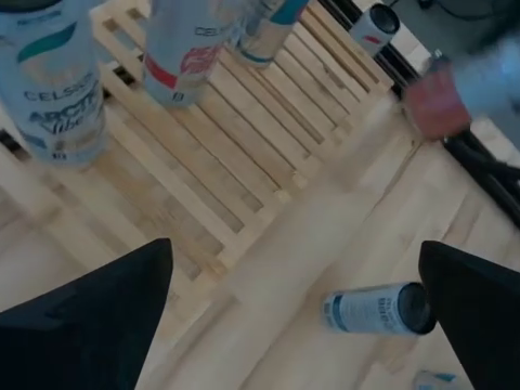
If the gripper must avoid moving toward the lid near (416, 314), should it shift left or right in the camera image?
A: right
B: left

B: left

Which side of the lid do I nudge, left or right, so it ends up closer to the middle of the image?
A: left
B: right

B: right

